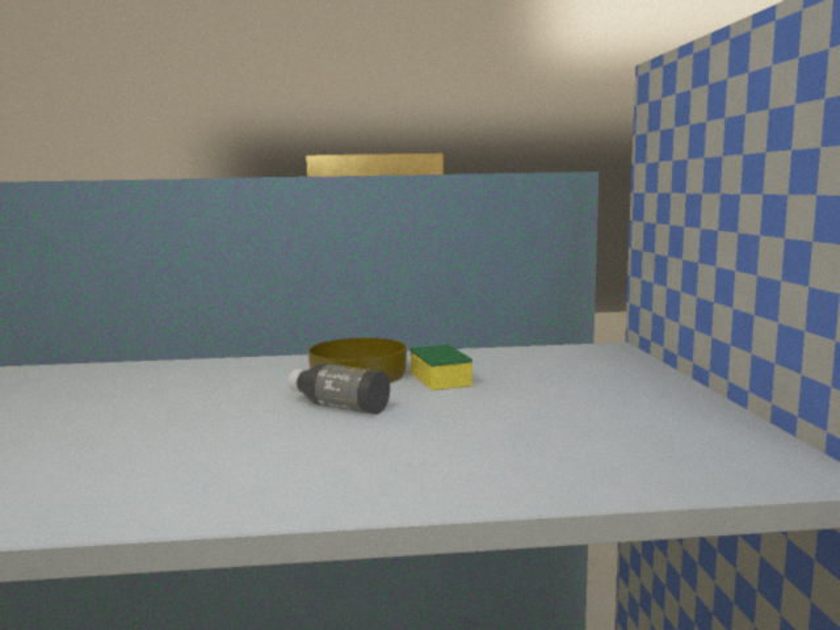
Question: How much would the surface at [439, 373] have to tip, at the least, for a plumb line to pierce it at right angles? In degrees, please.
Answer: 89

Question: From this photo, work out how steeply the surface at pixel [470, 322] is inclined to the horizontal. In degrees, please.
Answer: 90

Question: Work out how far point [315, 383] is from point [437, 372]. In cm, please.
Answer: 18

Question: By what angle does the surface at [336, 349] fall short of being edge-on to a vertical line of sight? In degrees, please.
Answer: 4

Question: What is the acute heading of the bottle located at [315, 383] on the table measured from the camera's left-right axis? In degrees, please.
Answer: 29

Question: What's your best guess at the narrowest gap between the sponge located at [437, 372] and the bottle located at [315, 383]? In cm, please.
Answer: 9

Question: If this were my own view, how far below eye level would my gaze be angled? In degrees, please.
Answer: 10

